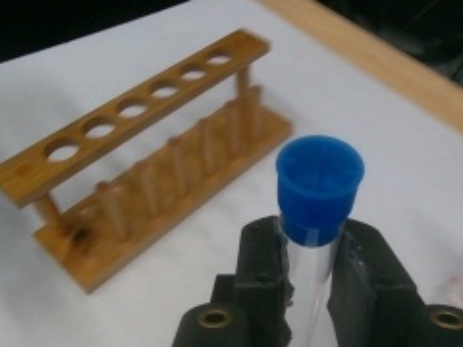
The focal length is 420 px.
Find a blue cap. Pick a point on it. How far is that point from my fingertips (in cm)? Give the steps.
Where the fingertips would meet: pixel (298, 255), depth: about 11.2 cm
Blue cap: pixel (321, 168), depth: about 7.0 cm
Forward = object depth - fingertip depth = 7.0 - 11.2 = -4.2 cm
Right of the fingertips: about 0.0 cm
Down from the fingertips: about -1.7 cm
Total distance = sqrt(forward^2 + right^2 + down^2) = sqrt((-4.2)^2 + 0.0^2 + (-1.7)^2) = 4.5 cm
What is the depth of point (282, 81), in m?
0.468
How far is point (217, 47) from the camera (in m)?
0.352
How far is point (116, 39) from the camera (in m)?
0.512
